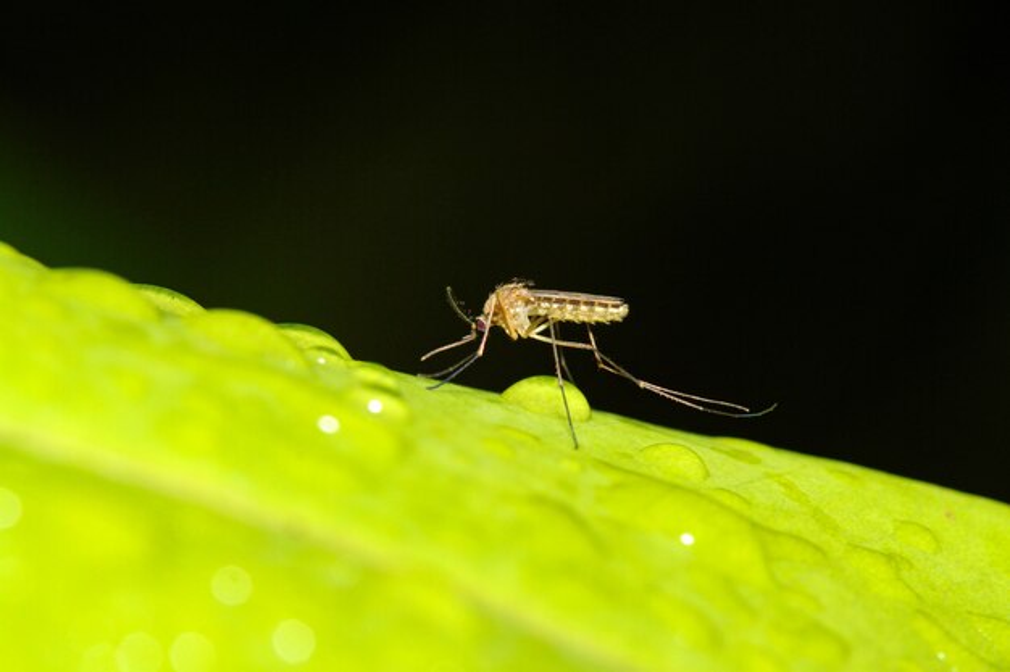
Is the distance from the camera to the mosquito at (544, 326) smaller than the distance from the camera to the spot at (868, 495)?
No
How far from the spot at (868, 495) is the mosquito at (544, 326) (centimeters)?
2.5 cm
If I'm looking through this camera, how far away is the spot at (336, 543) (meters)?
0.027 m
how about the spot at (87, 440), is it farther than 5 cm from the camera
No
